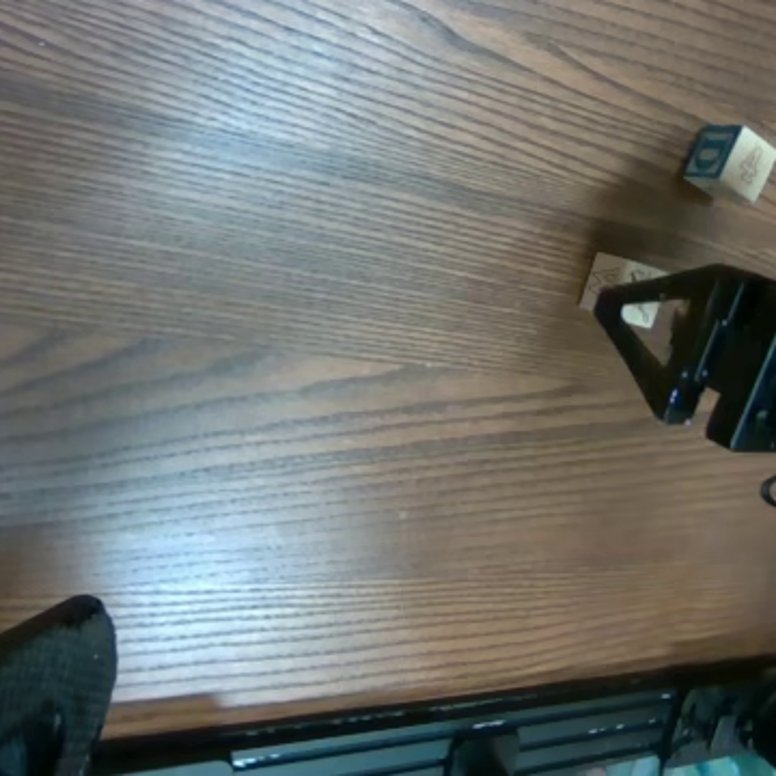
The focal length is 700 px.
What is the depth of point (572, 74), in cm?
33.7
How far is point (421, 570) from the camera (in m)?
0.390
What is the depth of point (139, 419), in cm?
30.3
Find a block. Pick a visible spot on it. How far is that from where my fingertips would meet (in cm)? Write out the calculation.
Where the fingertips would meet: pixel (462, 637), depth ≈ 9.5 cm
Block: pixel (733, 158), depth ≈ 35.6 cm
Forward = object depth − fingertip depth = 35.6 − 9.5 = 26.1 cm
Right of the fingertips ≈ 13.6 cm
Down from the fingertips ≈ -15.2 cm
Distance = √(forward² + right² + down²) = √(26.1² + 13.6² + (-15.2)²) = 33.1 cm
